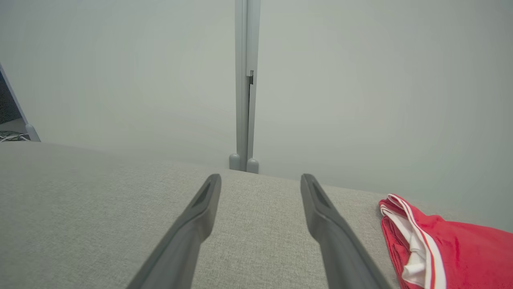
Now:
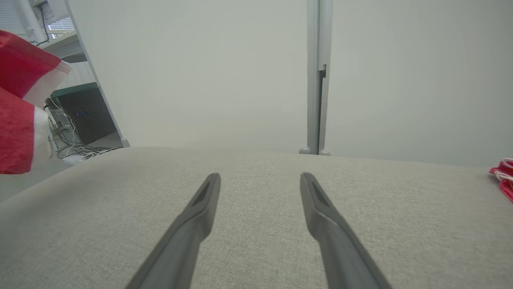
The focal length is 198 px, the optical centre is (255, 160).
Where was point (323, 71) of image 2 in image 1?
[250, 77]
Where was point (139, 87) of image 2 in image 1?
[45, 67]
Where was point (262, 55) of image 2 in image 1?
[188, 50]
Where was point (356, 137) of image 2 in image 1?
[282, 148]
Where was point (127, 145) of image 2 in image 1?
[33, 135]
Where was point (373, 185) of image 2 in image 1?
[254, 217]
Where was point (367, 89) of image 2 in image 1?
[292, 101]
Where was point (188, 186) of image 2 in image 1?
[35, 211]
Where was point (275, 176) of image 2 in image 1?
[152, 201]
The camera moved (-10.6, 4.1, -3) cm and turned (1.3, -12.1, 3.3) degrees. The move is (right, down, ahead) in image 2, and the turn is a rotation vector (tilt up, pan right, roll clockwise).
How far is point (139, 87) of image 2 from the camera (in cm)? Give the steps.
In image 1: (45, 67)
Lens distortion: too large to triangulate
Estimated depth ≈ 84.2 cm
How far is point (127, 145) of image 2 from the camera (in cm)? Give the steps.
In image 1: (33, 135)
Lens distortion: too large to triangulate
Estimated depth ≈ 105.4 cm
